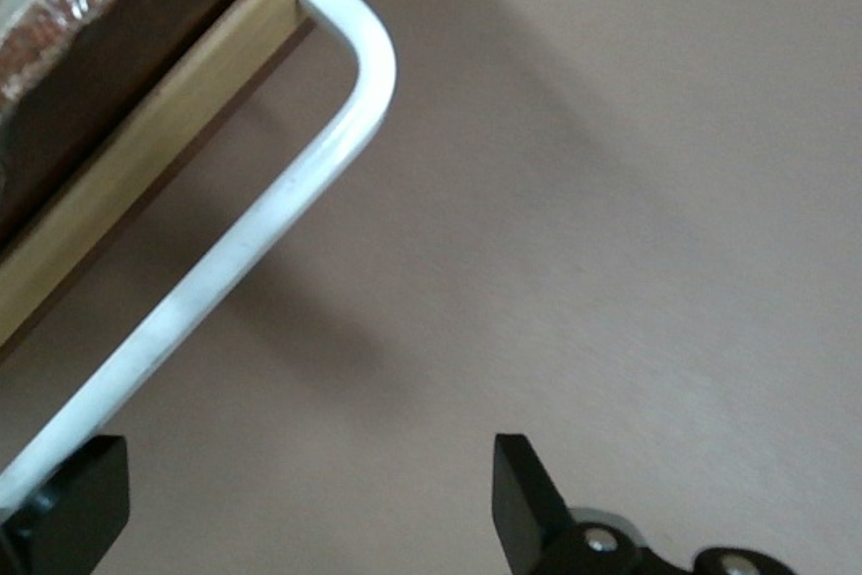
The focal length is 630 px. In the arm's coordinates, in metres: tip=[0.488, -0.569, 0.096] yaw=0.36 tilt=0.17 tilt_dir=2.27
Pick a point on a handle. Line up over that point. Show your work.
Handle: at (330, 2)
Spot straight below the gripper: (338, 394)
Error right in the picture ≈ 0.012 m
Error up in the picture ≈ 0.108 m
Picture right, in the arm's axes = (cos(yaw), sin(yaw)) = (cos(0.36), sin(0.36)) = (0.936, 0.352)
Picture up, in the arm's axes = (-sin(yaw), cos(yaw)) = (-0.352, 0.936)
Move = error right · picture right + error up · picture up = 0.012 · (0.936, 0.352) + 0.108 · (-0.352, 0.936) = (-0.027, 0.105) m
Goal = tip + move = (0.488, -0.569) + (-0.027, 0.105) = (0.461, -0.464) m
Length of the move = √((-0.027)² + 0.105²) = 0.108 m
Lined up before the move (within 0.02 m)? 0.108 ≥ 0.02, so no
